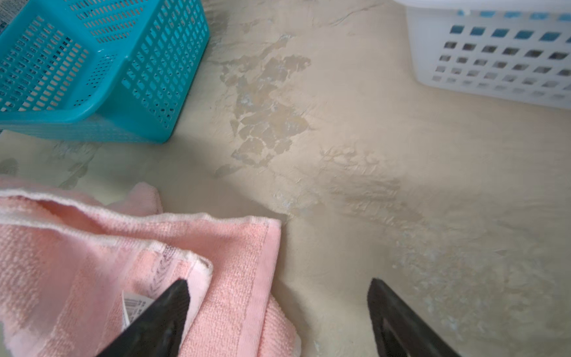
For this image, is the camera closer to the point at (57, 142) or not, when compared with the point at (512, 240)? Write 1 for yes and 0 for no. 0
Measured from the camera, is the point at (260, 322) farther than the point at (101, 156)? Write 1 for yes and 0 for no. 0
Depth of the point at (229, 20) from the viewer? I'd say 34.3 centimeters.
